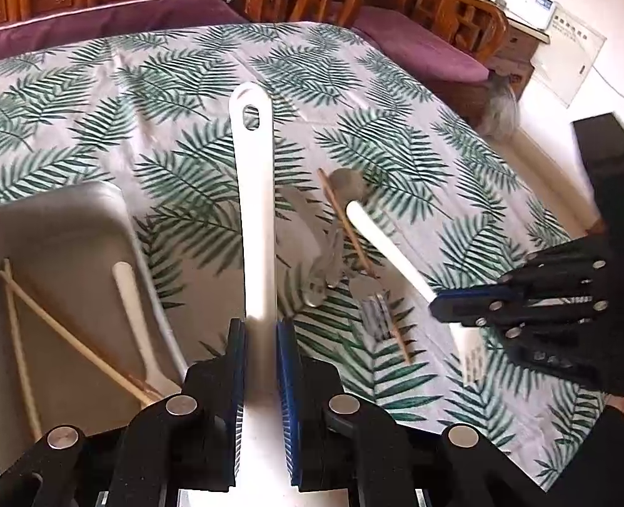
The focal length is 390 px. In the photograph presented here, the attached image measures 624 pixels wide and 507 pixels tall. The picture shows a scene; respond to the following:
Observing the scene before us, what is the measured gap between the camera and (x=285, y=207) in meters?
0.357

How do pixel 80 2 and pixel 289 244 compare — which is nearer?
pixel 289 244

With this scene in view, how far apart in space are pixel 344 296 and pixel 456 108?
112.7 cm

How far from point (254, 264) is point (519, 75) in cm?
190.9

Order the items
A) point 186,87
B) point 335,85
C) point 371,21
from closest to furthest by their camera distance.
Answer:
point 186,87
point 335,85
point 371,21

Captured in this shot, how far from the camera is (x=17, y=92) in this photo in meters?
0.371

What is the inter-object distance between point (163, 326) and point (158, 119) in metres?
0.283

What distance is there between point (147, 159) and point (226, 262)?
147 mm

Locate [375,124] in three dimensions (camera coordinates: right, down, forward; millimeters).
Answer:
(89, -172, 494)

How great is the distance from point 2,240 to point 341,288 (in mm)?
278

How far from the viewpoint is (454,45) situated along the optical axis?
127.4 cm

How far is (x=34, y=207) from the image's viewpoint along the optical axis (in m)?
0.230

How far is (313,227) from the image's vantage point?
0.348 m

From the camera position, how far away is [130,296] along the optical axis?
0.829ft

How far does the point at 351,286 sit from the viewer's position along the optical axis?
0.994ft

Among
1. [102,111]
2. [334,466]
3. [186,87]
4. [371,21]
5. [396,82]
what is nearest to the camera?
[334,466]

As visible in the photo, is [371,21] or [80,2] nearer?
[80,2]

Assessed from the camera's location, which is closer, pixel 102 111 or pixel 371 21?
pixel 102 111

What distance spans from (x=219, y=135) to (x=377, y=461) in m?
0.392

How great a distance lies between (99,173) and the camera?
32.4cm

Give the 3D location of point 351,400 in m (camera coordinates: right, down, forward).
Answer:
(0.010, 0.034, 0.084)

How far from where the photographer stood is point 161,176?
1.119ft

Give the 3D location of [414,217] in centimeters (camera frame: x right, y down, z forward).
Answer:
(10.9, -3.7, 39.6)
